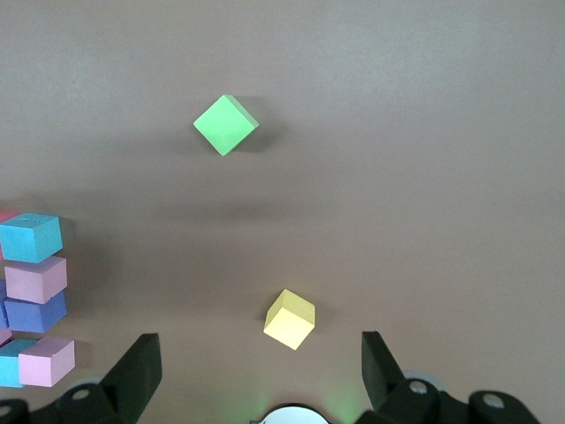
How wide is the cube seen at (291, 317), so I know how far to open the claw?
7.7cm.
